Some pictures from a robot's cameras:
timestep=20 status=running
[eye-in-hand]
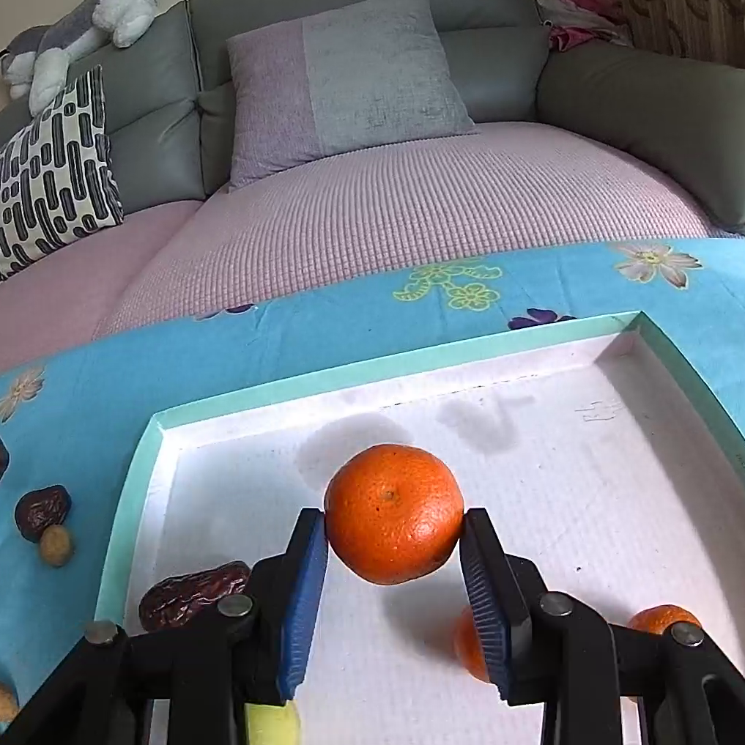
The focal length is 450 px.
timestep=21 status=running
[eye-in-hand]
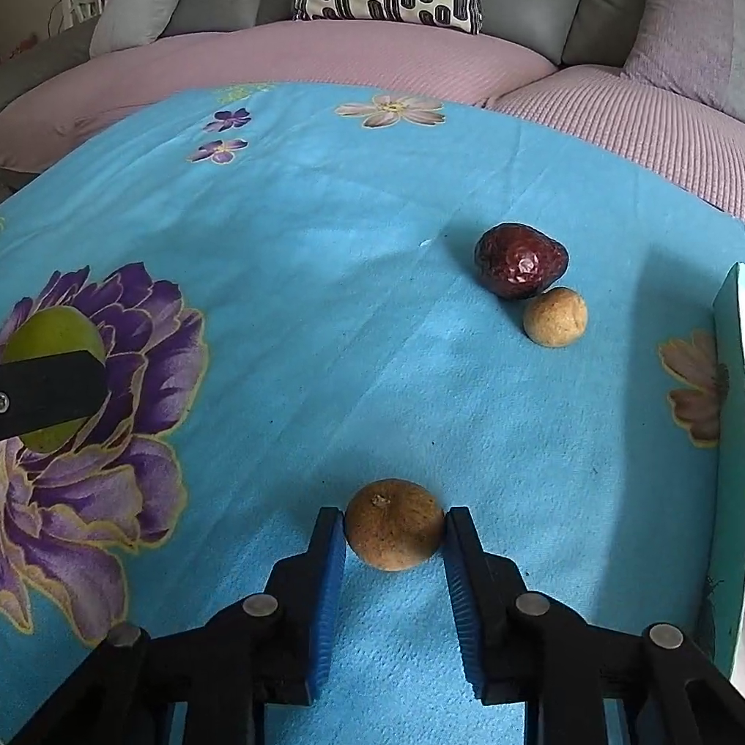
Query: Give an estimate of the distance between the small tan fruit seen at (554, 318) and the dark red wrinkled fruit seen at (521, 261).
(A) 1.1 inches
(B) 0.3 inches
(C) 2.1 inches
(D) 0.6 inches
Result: (A)
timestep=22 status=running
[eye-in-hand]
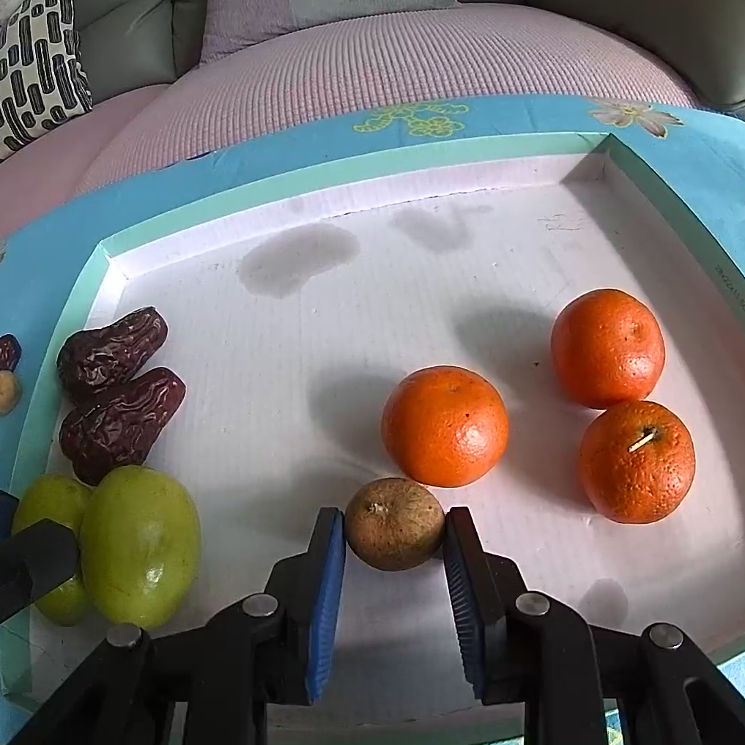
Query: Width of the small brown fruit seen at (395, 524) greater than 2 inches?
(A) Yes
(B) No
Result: (B)
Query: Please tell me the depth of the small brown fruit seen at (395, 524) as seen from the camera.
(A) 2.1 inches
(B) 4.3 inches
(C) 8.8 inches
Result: (B)
